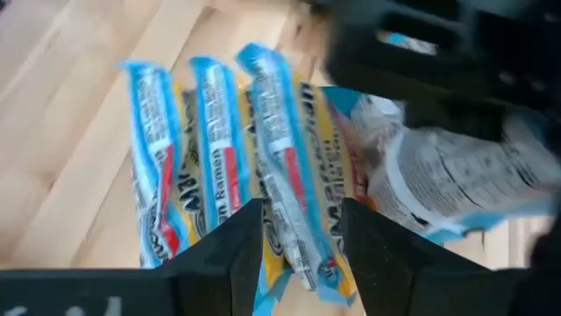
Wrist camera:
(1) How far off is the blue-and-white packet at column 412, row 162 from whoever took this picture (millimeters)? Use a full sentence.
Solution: The distance from the camera to the blue-and-white packet at column 412, row 162 is 140 mm.
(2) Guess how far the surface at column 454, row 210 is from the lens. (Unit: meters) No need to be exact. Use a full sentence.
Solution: The camera sees the surface at column 454, row 210 at a depth of 0.13 m.
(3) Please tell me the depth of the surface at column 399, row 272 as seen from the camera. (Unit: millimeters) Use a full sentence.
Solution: The camera is separated from the surface at column 399, row 272 by 65 mm.
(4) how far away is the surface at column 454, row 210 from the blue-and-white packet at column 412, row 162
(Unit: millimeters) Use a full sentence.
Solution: As the crow flies, the blue-and-white packet at column 412, row 162 to the surface at column 454, row 210 is 29 mm.
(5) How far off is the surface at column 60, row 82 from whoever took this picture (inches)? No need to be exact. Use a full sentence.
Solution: The surface at column 60, row 82 has a depth from the camera of 11 in.
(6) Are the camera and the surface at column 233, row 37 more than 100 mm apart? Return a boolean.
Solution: true
